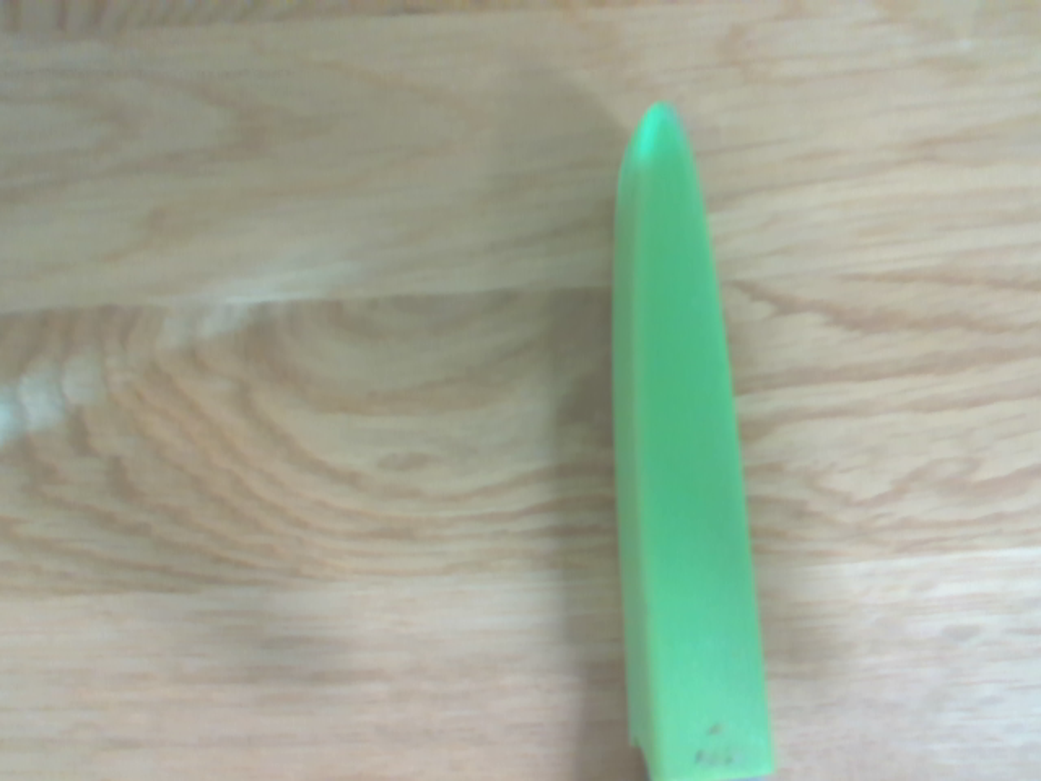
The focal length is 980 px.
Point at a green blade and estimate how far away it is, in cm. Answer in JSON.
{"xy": [700, 723], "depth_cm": 14.6}
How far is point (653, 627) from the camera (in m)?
0.148
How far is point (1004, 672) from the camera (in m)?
0.173
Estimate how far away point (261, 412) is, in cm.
17.4
